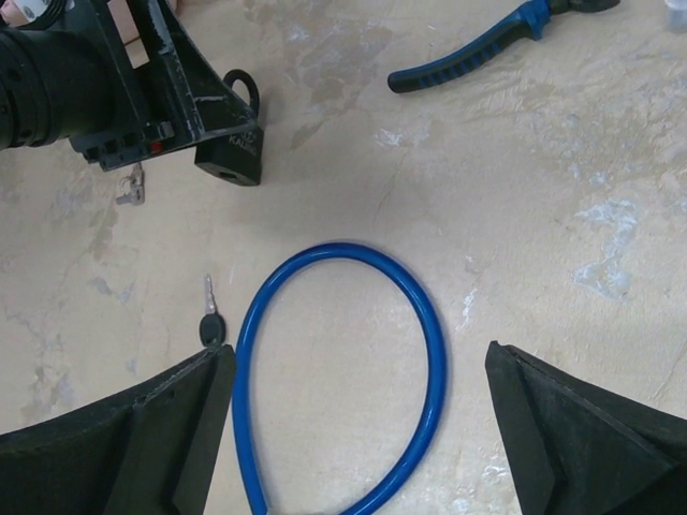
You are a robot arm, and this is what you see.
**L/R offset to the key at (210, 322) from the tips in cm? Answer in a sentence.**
It comes to 12.9 centimeters to the left.

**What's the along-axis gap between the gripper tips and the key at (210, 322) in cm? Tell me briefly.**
About 18.1 centimeters along the axis.

